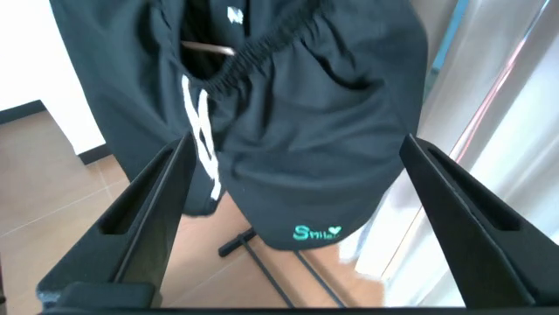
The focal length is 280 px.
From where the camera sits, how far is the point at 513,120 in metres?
0.494

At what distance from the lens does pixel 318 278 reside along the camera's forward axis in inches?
47.87

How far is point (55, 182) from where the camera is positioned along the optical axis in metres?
1.551

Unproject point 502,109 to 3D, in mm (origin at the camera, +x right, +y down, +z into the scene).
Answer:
(414, -88, 503)

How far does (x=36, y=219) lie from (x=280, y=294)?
1.274 meters

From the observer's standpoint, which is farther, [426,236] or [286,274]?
[286,274]

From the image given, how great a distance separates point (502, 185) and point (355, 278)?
2.641ft

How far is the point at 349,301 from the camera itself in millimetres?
1156

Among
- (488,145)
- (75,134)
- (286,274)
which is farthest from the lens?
(75,134)

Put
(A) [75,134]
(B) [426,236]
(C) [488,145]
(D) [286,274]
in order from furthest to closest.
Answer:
(A) [75,134] > (D) [286,274] > (B) [426,236] > (C) [488,145]

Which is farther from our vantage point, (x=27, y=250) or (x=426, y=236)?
(x=27, y=250)

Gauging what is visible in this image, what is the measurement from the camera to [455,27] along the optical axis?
1.714 feet

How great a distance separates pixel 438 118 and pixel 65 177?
6.074 ft

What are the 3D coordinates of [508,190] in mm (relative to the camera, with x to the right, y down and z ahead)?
(502, 70, 594)

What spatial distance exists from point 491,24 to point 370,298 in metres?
1.076

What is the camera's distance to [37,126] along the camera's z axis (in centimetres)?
187.4

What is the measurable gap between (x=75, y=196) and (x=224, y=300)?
1.006 meters

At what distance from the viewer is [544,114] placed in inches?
18.23

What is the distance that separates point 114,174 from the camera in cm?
161.2

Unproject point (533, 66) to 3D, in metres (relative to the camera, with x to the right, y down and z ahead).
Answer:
(0.411, -0.146, 0.438)

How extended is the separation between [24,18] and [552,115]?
5.823ft

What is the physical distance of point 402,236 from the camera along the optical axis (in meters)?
0.950

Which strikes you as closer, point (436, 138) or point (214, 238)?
point (436, 138)
